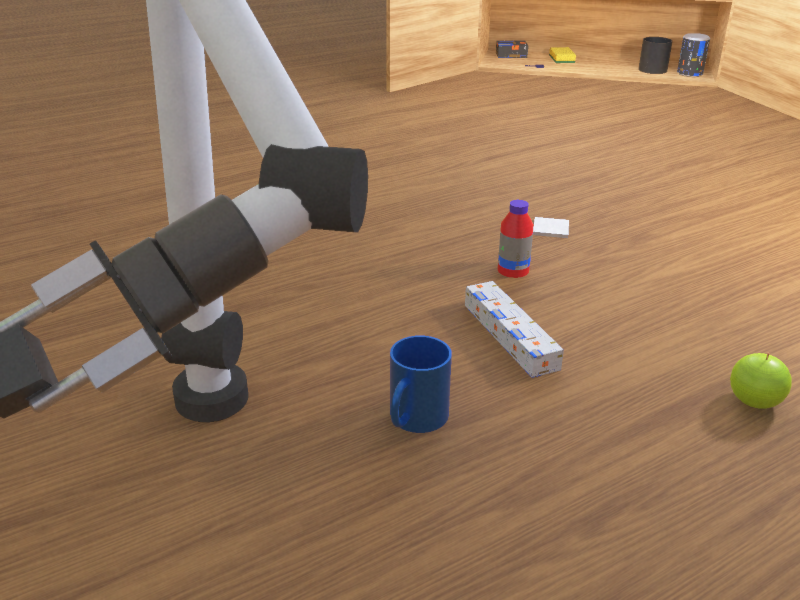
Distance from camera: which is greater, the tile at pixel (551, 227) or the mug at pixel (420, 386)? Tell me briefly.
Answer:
It's the tile.
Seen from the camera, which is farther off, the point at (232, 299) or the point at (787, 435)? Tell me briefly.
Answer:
The point at (232, 299) is further away.
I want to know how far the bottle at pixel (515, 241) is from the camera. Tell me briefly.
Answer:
Estimated at 1.325 meters.
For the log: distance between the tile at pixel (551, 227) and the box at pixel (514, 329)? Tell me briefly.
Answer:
I'd say 0.412 meters.
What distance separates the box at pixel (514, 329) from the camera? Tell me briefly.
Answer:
About 1.157 meters.
